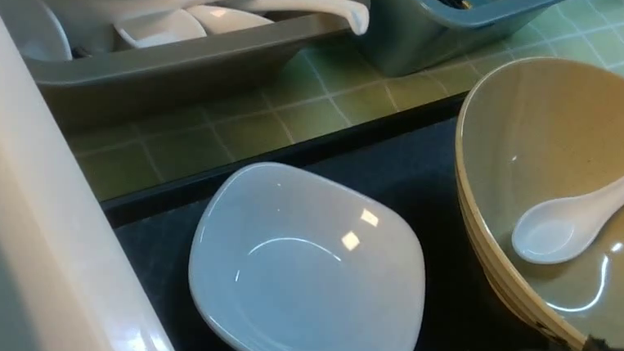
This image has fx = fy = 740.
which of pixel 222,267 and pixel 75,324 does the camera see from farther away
I think pixel 222,267.

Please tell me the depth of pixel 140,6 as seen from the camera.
Estimated at 0.427 m.

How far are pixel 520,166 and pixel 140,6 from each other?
I'd say 0.261 m.

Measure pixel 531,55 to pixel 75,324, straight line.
0.508 m

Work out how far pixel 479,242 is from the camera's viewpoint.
Somewhere near 0.400 m.

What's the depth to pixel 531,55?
Roughly 0.640 m from the viewpoint.

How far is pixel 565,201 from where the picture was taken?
Depth: 0.490 m.

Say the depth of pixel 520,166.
0.493 m.

